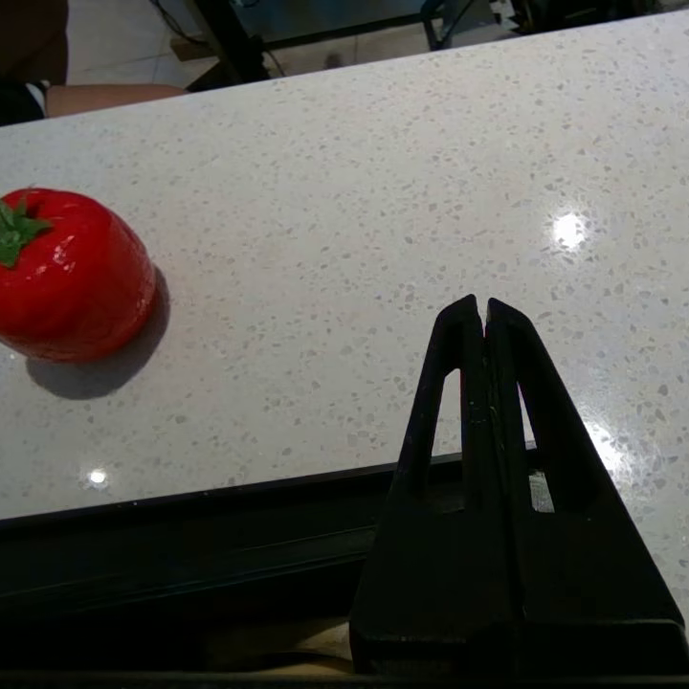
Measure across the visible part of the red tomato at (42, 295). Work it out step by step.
Real size ≈ 7.1 cm
Edges: (9, 346), (103, 205)
Size in pixels = √((103 - 9)² + (346 - 205)²) = 169 px
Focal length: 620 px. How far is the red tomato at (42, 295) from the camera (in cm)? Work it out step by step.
Depth = focal length · real size / size in pixels = 620 · 7.1 / 169 = 26.0 cm
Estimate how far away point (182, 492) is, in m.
0.264
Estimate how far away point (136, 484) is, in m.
0.270
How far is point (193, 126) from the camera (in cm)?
35.2
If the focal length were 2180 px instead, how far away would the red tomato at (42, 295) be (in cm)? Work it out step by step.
Depth = focal length · real size / size in pixels = 2180 · 7.1 / 169 = 91.6 cm
